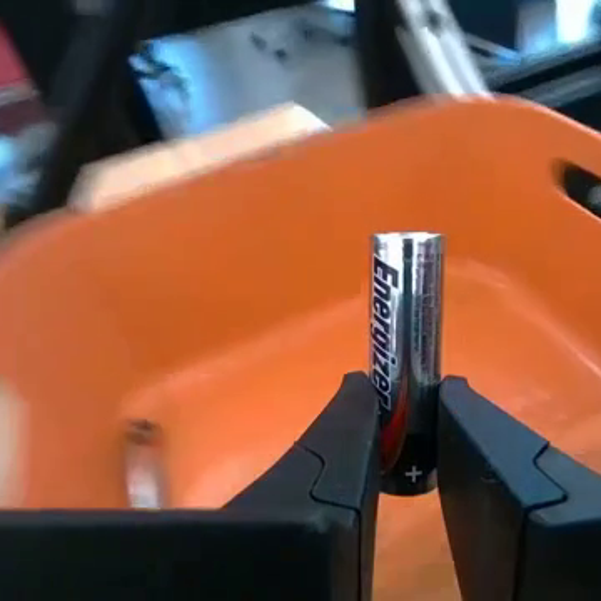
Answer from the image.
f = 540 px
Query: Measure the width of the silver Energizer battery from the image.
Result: ~12 mm
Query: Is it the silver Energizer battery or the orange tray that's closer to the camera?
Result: the silver Energizer battery
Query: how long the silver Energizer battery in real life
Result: ~47 mm
